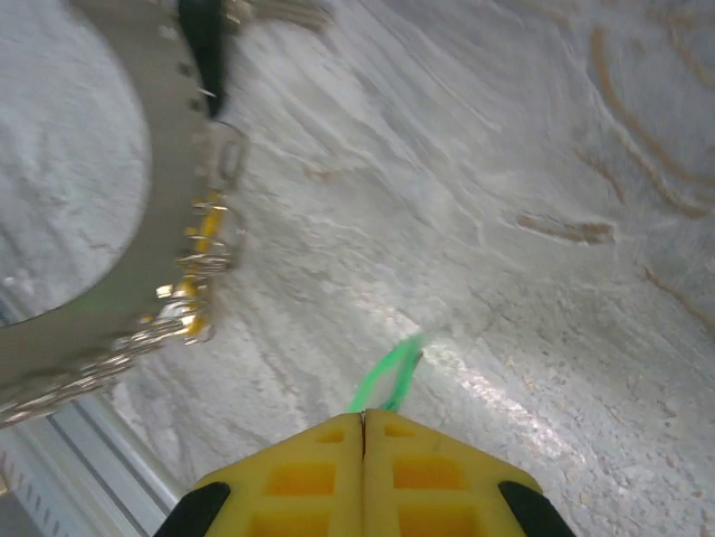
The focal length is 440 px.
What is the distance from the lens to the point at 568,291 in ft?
0.393

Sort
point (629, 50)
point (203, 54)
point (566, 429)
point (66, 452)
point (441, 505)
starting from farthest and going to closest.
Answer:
point (66, 452) > point (203, 54) > point (566, 429) > point (629, 50) > point (441, 505)

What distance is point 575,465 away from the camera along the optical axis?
125mm

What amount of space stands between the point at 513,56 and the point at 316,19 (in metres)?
0.066

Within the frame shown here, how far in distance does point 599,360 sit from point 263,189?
124mm

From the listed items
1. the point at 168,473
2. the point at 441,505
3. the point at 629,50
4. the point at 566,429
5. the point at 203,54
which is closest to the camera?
the point at 441,505

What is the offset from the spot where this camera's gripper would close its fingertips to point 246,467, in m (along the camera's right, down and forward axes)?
(-0.019, -0.004, -0.024)

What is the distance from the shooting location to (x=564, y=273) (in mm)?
119

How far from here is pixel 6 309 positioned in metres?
0.271

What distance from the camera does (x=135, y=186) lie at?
0.196m

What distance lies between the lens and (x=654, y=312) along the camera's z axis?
0.364ft

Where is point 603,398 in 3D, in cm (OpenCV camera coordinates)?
(6.8, 3.6, 12.0)

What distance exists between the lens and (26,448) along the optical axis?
284 millimetres

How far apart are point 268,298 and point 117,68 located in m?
0.124

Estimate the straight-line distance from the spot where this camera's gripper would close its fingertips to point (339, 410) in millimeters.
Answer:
71

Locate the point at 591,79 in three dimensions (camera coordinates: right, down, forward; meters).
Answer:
(0.059, -0.048, 0.110)

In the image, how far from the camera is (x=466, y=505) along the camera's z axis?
0.058m

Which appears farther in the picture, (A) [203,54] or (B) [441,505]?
(A) [203,54]

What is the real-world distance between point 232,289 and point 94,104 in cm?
11.4

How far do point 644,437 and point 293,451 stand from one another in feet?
0.324

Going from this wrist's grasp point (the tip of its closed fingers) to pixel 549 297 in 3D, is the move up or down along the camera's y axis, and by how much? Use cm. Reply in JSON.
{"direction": "up", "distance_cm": 2.8}

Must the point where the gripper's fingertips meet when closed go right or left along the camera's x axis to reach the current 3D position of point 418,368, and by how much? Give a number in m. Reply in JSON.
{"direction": "right", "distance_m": 0.019}

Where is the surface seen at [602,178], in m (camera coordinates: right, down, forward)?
(0.063, -0.023, 0.112)

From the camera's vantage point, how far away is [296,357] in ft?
0.550

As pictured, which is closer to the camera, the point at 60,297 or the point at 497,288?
the point at 497,288

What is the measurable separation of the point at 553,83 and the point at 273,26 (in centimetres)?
9.6

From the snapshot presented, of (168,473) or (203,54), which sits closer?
(203,54)
